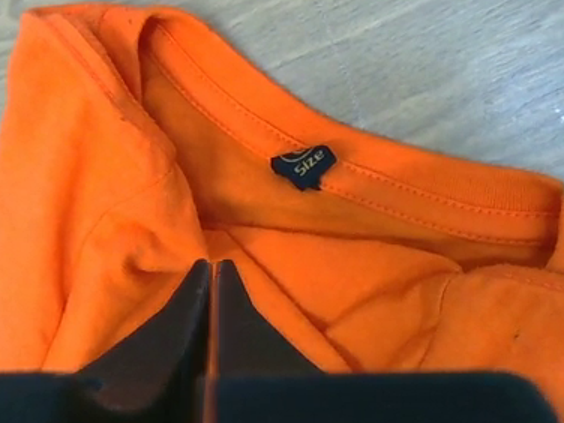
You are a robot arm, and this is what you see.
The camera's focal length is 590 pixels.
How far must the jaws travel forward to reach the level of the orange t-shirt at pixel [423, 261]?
Approximately 0.7 inches
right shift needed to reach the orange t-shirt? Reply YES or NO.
YES
